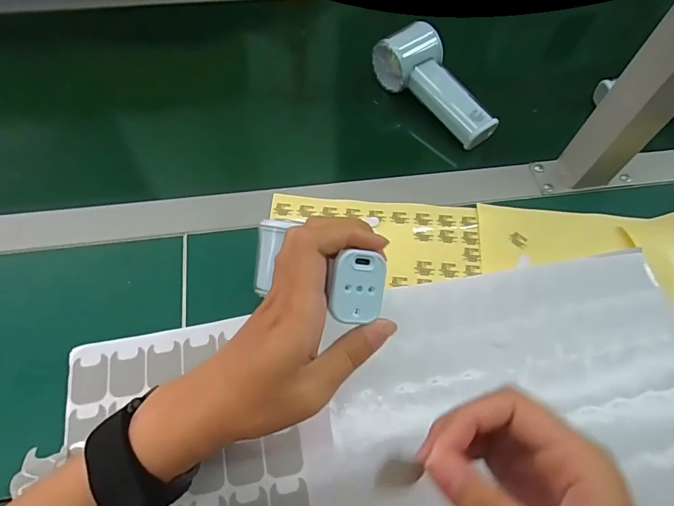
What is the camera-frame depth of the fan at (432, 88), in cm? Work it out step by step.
Opposite edges: (391, 34), (472, 149)
True size across the line of sight: about 14.8 cm
Size in pixels = sqrt((472 - 391)^2 + (149 - 34)^2) = 141 px
Focal length: about 430 px
Distance = focal length * true size / size in pixels = 430 * 14.8 / 141 = 45.1 cm
